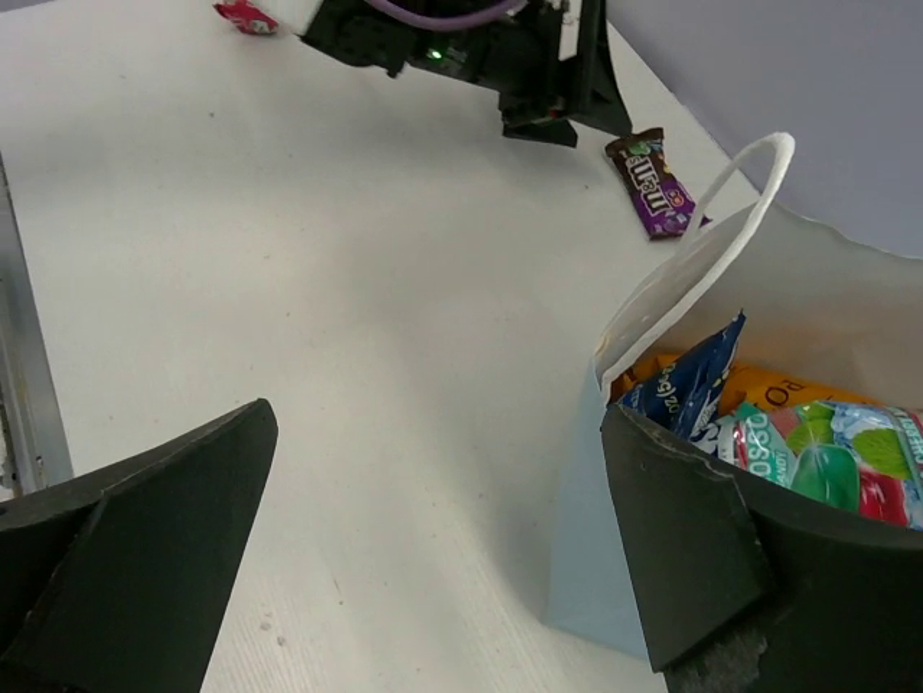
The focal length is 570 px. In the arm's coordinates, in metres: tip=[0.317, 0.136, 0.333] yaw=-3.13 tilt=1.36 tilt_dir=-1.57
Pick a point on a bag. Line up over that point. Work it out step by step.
Bag: pixel (828, 302)
Going straight down, the gripper lands at: (421, 562)
Error right in the picture ≈ 0.207 m
Error up in the picture ≈ 0.108 m
Picture right, in the arm's axes = (cos(yaw), sin(yaw)) = (cos(-3.13), sin(-3.13)) = (-1.000, -0.012)
Picture up, in the arm's axes = (-sin(yaw), cos(yaw)) = (0.012, -1.000)
Move = error right · picture right + error up · picture up = 0.207 · (-1.000, -0.012) + 0.108 · (0.012, -1.000) = (-0.206, -0.110) m
Target = tip + move = (0.317, 0.136) + (-0.206, -0.110) = (0.111, 0.026) m
Length of the move = √((-0.206)² + (-0.110)²) = 0.234 m
Lined up to begin with (within 0.02 m)? 0.234 ≥ 0.02, so no
